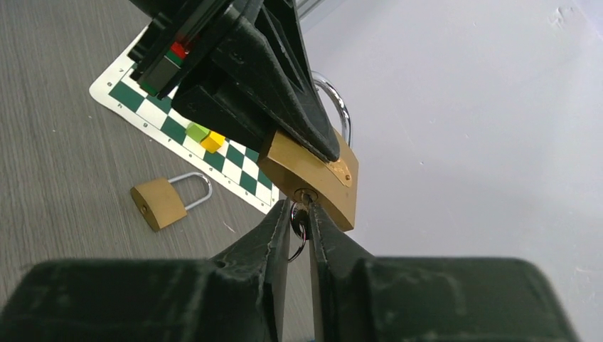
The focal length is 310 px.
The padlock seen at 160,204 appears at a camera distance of 35 centimeters.
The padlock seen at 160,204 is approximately 5 centimeters in width.
